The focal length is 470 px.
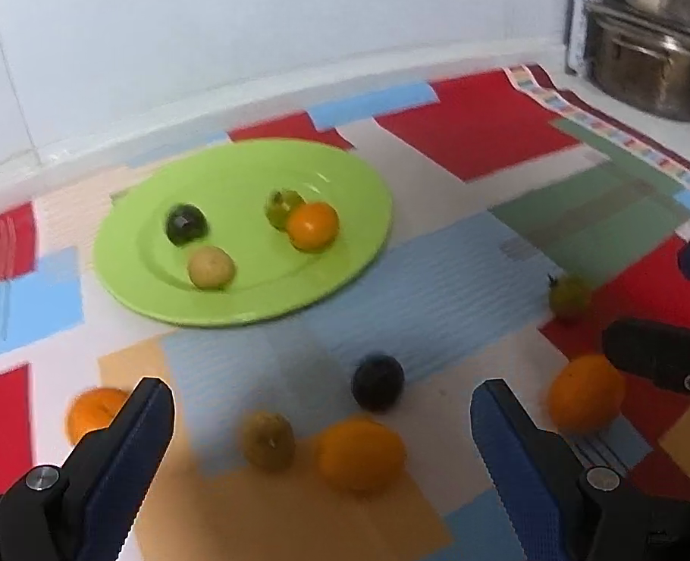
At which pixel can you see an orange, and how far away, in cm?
(313, 226), 29.3 cm

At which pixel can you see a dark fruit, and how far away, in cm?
(186,224), 30.7 cm

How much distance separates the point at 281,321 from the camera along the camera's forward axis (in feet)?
0.888

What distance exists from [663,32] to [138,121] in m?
0.629

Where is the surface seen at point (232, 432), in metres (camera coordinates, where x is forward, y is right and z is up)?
(0.216, -0.055, -0.075)

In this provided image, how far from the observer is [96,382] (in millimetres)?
238

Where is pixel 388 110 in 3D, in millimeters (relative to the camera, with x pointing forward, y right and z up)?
(477, 48, 183)

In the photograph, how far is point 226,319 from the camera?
0.813 ft

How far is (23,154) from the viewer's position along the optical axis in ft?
1.159

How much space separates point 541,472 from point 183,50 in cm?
43.3

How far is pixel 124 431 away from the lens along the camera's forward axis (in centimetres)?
8.5

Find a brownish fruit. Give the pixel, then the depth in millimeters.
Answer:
[268, 440], 190 millimeters

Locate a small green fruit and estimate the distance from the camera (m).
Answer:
(280, 205), 0.311 m

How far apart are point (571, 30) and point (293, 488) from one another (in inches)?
26.74

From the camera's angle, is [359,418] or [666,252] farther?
[666,252]

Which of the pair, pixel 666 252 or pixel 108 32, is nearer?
pixel 666 252

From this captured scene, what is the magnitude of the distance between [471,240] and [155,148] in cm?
30.0

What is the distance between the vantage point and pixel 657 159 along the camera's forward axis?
16.11 inches

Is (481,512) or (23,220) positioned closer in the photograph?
(481,512)

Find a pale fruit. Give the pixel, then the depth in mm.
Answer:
(211, 267), 272 mm

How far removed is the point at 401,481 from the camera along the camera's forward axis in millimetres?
195

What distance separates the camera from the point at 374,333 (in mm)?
260

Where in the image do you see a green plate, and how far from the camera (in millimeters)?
(328, 173), 365 millimeters
